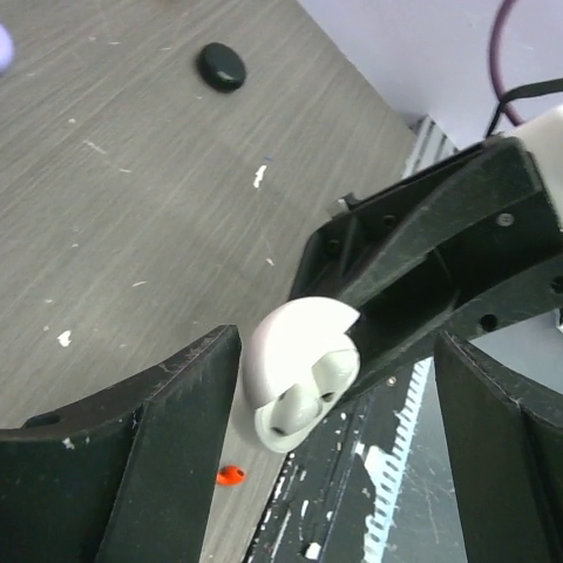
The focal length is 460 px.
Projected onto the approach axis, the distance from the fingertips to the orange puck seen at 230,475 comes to 2 centimeters.
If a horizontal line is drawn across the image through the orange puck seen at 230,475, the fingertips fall above it.
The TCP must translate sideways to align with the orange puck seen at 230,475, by 8 centimeters left.
